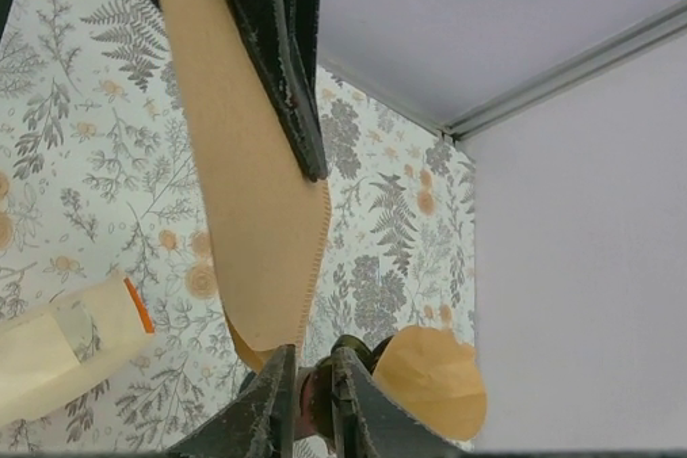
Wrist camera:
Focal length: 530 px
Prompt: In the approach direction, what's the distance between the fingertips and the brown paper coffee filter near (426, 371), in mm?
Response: 155 millimeters.

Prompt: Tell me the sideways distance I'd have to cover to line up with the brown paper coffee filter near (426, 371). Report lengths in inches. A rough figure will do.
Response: Roughly 4 inches to the right for the brown paper coffee filter near (426, 371).

